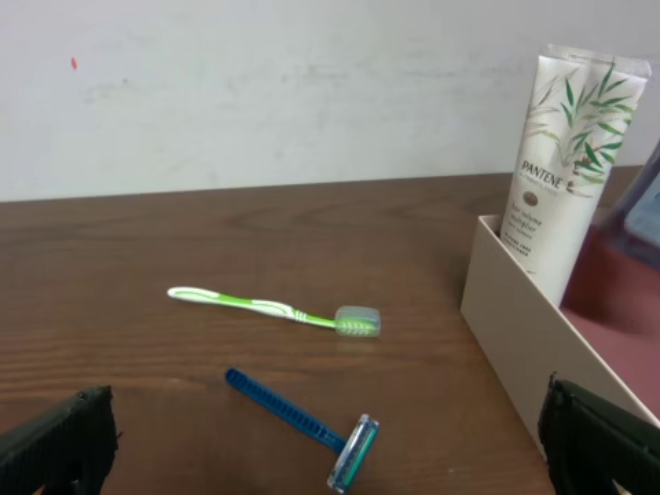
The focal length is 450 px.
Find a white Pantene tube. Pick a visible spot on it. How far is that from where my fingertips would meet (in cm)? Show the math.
Where the fingertips would meet: at (314, 406), depth ≈ 9.5 cm
White Pantene tube: at (589, 83), depth ≈ 25.4 cm
Forward = object depth - fingertip depth = 25.4 - 9.5 = 15.9 cm
Right of the fingertips ≈ 15.6 cm
Down from the fingertips ≈ -12.9 cm
Straight-line distance = √(forward² + right² + down²) = √(15.9² + 15.6² + (-12.9)²) = 25.7 cm
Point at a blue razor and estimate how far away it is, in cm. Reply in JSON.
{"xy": [351, 448], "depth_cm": 25.8}
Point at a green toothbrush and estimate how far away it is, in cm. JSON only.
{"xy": [358, 321], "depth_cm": 35.6}
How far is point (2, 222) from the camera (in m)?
0.530
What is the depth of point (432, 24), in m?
0.534
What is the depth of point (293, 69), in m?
0.541
